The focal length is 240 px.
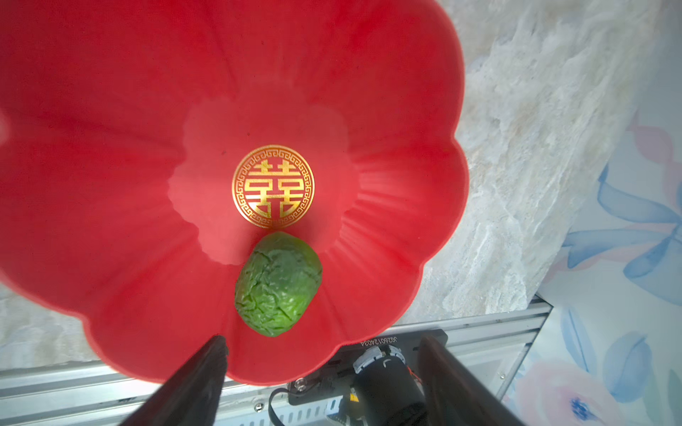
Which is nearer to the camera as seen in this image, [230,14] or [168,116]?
[230,14]

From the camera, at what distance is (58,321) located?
17.0 cm

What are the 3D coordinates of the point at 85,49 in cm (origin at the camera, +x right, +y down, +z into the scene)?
(-10.2, -6.5, 10.1)

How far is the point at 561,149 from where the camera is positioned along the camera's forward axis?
25.6 centimetres

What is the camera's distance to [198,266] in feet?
0.587

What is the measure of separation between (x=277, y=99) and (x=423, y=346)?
0.498ft

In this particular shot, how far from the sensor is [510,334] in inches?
14.64

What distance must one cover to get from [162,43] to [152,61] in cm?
1.0

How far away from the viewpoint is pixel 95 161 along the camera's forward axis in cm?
12.4

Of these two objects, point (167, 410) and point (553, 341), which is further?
point (553, 341)

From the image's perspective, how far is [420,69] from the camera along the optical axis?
139 mm

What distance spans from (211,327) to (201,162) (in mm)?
111

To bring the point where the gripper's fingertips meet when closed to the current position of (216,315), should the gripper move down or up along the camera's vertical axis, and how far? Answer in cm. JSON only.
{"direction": "down", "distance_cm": 2.1}

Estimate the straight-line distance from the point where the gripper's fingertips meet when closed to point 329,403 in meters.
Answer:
0.242

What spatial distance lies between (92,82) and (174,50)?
3.8 centimetres

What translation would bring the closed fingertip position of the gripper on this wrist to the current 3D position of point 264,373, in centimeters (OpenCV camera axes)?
(-4.6, 6.0, 8.2)

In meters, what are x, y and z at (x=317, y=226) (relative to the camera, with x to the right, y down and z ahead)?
(-0.007, 0.010, 0.200)

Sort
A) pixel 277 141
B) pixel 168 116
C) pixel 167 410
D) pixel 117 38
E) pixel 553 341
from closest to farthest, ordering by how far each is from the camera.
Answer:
pixel 167 410
pixel 117 38
pixel 168 116
pixel 277 141
pixel 553 341

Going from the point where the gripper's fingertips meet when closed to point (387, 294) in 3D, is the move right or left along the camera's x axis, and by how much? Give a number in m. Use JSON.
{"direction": "right", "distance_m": 0.050}

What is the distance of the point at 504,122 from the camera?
22.1 centimetres

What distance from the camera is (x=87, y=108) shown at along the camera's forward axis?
11.2 cm

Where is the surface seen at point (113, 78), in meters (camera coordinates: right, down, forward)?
(-0.101, -0.060, 0.114)

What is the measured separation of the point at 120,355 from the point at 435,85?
237mm

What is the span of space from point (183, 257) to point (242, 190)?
0.061m

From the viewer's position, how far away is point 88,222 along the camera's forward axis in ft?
0.421

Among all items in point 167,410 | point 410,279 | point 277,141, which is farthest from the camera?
point 410,279
